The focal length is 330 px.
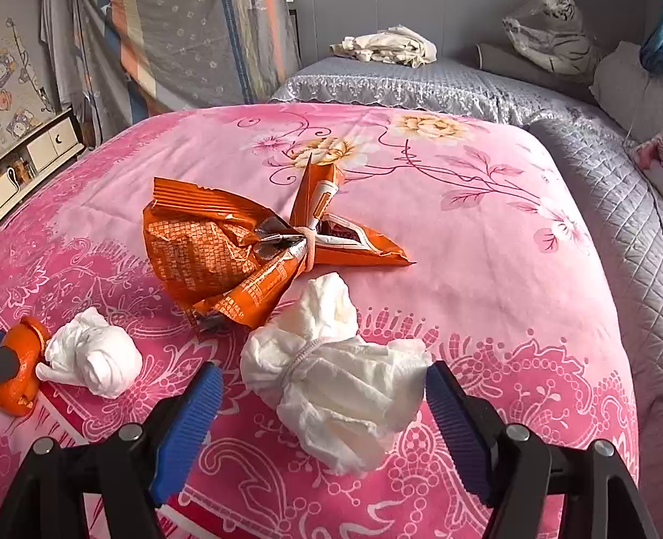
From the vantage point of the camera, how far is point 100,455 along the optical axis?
5.6 centimetres

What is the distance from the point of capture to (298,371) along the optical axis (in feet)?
0.411

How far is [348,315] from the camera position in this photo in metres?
0.153

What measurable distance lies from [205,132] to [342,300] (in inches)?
14.91

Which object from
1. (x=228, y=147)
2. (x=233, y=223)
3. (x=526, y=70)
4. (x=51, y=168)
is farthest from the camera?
(x=51, y=168)

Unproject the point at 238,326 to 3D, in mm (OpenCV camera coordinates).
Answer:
(-52, 31, 178)

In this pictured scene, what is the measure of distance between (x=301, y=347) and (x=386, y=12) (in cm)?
214.3

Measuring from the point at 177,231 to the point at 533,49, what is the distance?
1.961 meters

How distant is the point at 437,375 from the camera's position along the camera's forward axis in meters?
0.103

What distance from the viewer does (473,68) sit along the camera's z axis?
140.4cm

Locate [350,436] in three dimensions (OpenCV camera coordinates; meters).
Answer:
(0.006, 0.056, 0.101)

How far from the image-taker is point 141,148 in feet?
1.321

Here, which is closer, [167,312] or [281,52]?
[167,312]

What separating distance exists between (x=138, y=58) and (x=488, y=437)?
243.7cm

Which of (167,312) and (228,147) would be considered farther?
(228,147)

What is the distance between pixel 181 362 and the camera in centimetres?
16.1

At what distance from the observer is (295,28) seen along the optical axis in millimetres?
1705

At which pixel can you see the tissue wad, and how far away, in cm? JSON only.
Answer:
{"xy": [342, 386], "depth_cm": 11.2}
